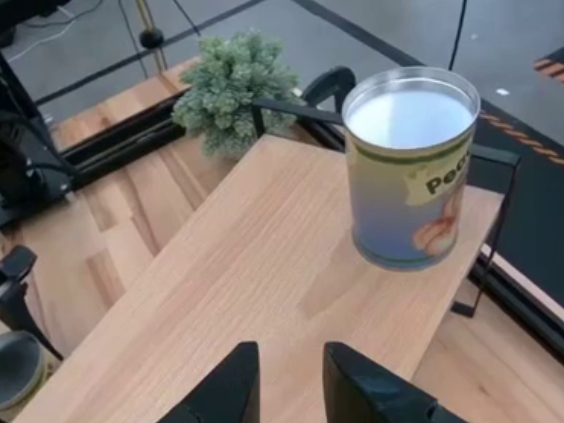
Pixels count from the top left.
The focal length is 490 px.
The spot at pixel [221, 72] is 5.0 inches above the work surface.
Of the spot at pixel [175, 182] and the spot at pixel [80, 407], the spot at pixel [80, 407] is higher.
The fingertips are 12.3 inches off the work surface.
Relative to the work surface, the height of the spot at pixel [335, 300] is 5.8 inches.
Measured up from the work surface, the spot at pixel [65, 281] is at 0.0 inches.
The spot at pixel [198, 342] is 5.8 inches above the work surface.
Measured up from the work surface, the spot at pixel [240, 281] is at 5.8 inches.
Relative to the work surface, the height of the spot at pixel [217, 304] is 5.8 inches.
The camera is 16.2 inches above the work surface.
